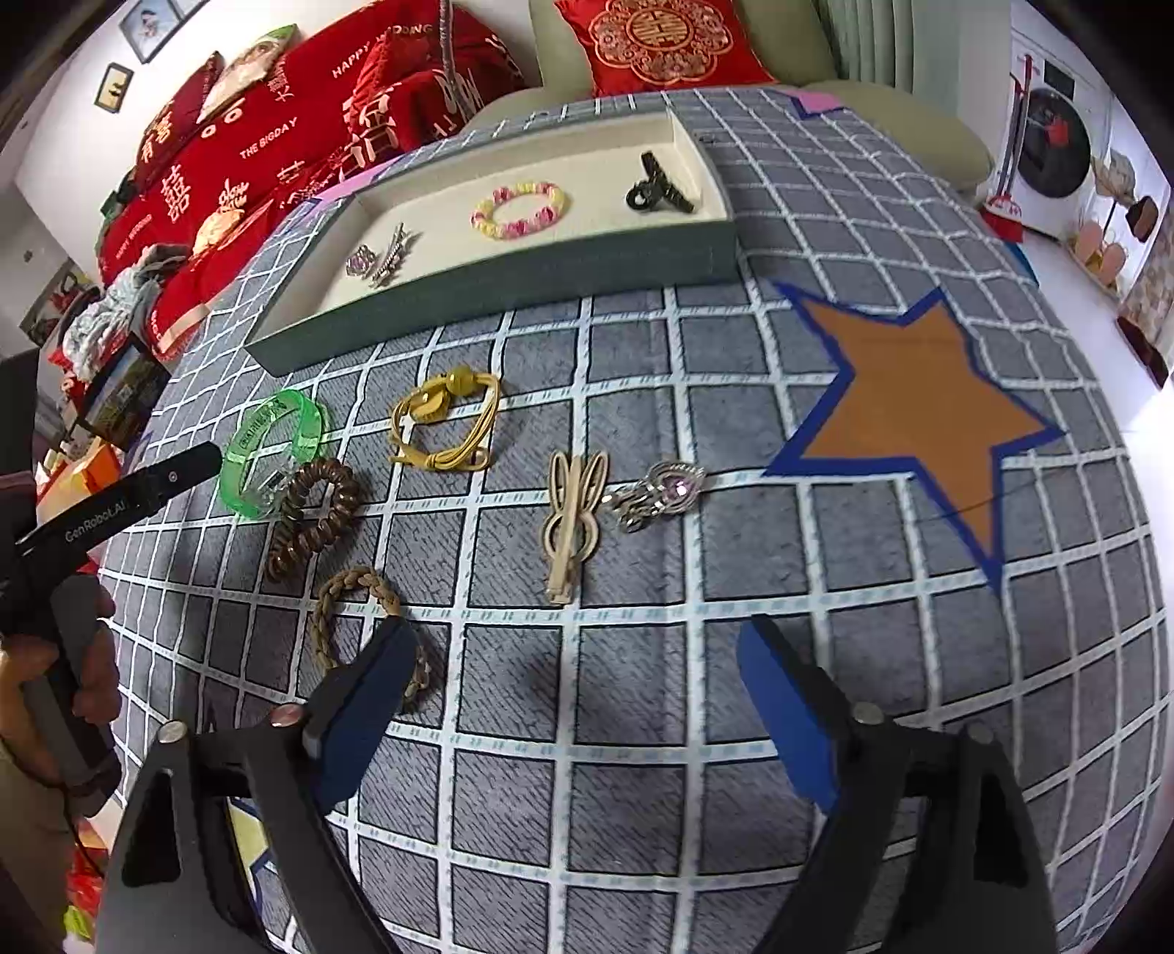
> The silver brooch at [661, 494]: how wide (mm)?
17 mm
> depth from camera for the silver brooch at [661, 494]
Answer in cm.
14.6 cm
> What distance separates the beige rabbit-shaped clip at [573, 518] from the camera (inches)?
5.9 in
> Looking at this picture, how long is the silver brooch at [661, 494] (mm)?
33 mm
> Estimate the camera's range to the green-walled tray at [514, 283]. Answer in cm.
19.2 cm
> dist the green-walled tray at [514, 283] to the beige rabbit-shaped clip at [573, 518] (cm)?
11.8 cm
